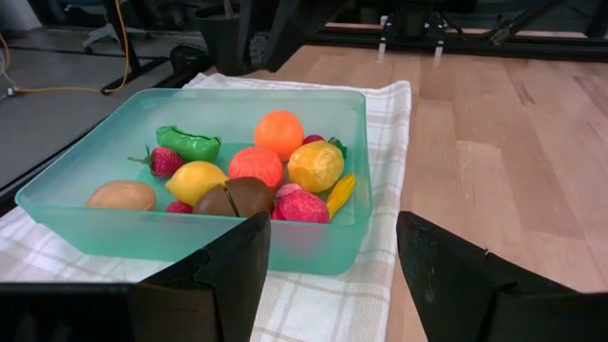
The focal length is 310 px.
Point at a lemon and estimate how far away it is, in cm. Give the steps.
Pixel: (199, 175)
Endpoints: (174, 195), (215, 165)
Size in the image = sqrt((215 - 174)^2 + (195 - 165)^2) = 51 px
Real size ≈ 4.4 cm
Depth = focal length * real size / size in the image = 310 * 4.4 / 51 = 26.7 cm
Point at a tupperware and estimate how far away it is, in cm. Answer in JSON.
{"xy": [157, 236], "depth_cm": 22.0}
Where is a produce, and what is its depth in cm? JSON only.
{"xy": [121, 194], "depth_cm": 25.6}
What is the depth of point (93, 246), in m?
0.244
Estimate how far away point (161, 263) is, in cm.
24.7
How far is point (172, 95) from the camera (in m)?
0.346
